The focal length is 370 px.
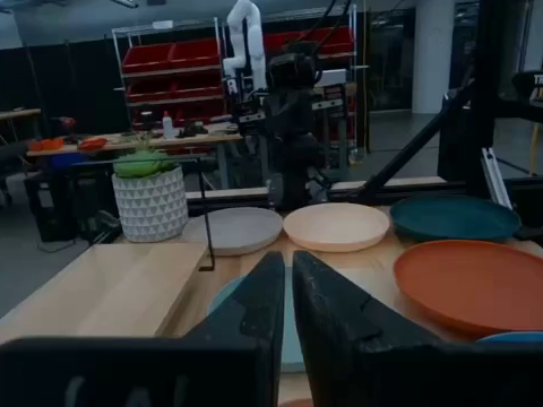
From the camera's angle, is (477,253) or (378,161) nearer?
(477,253)

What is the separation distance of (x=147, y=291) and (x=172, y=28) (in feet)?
15.072

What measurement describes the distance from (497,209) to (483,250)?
0.169 metres

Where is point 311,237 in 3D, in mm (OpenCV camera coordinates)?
(70, 61, 647)

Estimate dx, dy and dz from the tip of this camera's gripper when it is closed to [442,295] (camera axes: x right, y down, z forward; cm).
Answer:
(19.8, 9.1, 33.3)

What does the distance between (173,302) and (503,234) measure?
494 millimetres

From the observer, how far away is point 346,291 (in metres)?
0.078

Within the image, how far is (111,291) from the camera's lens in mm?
423

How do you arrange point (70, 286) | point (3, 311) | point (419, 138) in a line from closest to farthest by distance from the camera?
point (70, 286), point (419, 138), point (3, 311)

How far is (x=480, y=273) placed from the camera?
0.484 m

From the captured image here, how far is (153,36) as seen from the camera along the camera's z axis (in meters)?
4.361

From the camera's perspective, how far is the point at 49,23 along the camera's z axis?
4583 mm

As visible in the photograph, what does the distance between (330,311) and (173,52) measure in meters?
4.599

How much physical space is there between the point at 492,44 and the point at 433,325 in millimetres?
535

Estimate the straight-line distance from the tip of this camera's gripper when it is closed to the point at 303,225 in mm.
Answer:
582

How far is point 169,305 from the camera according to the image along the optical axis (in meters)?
0.388

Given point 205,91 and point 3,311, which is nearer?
point 3,311

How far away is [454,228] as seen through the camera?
0.630 metres

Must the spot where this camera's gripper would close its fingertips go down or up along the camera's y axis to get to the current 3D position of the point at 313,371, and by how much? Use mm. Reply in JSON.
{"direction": "down", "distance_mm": 19}

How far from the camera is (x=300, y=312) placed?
0.310 ft

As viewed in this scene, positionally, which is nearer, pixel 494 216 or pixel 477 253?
pixel 477 253

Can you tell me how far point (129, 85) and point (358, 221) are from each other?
13.510 ft

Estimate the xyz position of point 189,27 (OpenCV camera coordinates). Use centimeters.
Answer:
(-97.7, -208.6, 431.4)

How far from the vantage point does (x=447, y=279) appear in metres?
0.474

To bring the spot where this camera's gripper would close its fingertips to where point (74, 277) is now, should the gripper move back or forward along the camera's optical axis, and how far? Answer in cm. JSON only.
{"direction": "forward", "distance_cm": 34.3}

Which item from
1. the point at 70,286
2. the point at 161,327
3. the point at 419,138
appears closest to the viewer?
the point at 161,327

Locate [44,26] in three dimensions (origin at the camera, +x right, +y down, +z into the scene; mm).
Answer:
(-2918, -2275, 4590)
